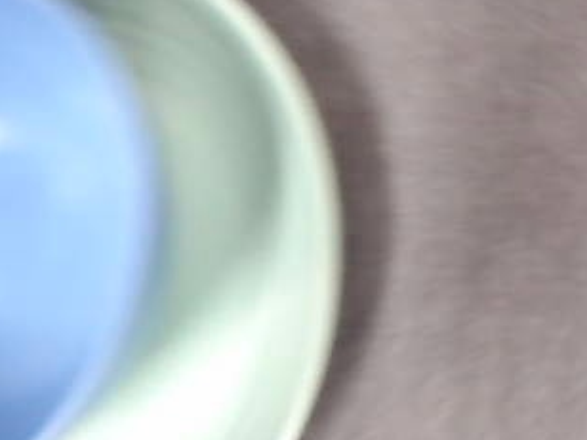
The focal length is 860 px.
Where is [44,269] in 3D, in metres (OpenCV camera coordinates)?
(-0.074, 0.015, 0.253)

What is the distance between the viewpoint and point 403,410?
0.733 ft

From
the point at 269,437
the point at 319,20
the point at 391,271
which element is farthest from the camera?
the point at 319,20

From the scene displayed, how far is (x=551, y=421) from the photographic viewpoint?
0.213 metres

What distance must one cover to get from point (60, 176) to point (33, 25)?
0.169 ft

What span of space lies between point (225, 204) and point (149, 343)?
0.045m

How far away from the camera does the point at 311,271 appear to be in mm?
220

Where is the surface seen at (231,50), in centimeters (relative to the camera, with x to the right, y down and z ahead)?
(-1.7, -4.7, 24.3)

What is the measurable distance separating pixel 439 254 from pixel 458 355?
27mm

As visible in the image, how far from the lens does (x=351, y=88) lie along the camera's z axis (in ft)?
0.806

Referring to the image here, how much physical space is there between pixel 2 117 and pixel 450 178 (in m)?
0.133

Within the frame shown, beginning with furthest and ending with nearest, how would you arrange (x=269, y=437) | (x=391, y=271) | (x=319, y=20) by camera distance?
1. (x=319, y=20)
2. (x=391, y=271)
3. (x=269, y=437)

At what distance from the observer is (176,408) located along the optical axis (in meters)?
0.235

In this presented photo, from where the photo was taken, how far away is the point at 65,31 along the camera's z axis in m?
0.214

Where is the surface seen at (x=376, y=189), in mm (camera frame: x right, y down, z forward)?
(23, -8, 238)

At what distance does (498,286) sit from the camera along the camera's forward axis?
0.224m

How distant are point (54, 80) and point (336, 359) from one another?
10.7 cm

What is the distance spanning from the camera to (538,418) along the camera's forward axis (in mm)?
214

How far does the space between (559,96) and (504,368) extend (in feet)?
0.239

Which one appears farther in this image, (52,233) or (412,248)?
(52,233)

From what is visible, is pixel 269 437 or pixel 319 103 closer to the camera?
pixel 269 437

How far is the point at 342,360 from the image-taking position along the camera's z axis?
0.755 feet

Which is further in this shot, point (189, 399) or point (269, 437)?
point (189, 399)
